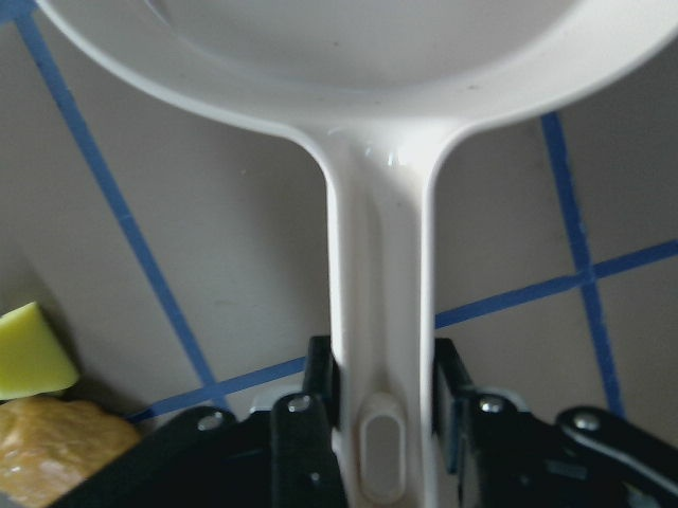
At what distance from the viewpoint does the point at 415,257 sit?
14.3 centimetres

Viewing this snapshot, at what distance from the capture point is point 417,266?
0.470ft

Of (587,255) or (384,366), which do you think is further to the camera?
(587,255)

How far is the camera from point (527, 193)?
0.276 meters

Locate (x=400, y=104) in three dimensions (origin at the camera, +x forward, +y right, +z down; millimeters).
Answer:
(158, 18, -48)

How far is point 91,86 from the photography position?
0.267m

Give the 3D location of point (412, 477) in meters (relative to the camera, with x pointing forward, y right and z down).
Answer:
(0.147, 0.021, 0.068)

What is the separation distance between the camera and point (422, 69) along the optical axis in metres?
0.178

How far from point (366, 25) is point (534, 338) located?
0.210 m

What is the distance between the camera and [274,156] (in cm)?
27.7

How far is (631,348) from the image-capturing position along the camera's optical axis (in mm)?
294

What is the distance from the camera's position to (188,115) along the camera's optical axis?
271 mm

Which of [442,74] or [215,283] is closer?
[442,74]

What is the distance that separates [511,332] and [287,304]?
137 millimetres

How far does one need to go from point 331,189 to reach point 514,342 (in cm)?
20.5

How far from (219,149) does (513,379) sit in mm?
225

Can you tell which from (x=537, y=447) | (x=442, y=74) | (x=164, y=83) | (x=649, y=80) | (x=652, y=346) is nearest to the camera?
(x=537, y=447)

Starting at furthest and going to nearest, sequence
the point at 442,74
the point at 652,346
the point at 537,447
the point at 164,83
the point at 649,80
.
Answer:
1. the point at 652,346
2. the point at 649,80
3. the point at 442,74
4. the point at 164,83
5. the point at 537,447

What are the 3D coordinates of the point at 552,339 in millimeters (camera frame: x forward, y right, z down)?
(298, 127, 52)

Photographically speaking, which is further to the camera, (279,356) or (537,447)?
(279,356)

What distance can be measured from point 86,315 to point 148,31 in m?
0.204

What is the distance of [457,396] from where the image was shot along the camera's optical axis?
0.379ft

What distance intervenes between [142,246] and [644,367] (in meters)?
0.309
